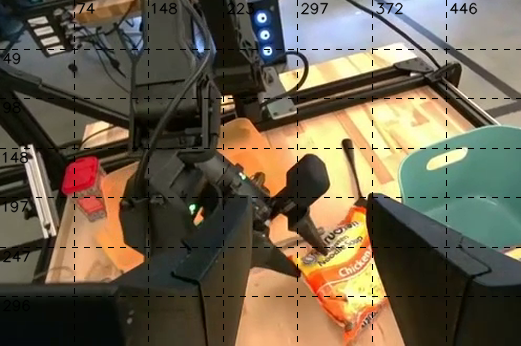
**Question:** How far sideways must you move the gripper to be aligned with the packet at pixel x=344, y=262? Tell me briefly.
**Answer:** About 6.0 cm to the right, I think.

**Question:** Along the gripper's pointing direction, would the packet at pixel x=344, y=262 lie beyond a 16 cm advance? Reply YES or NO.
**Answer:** YES.

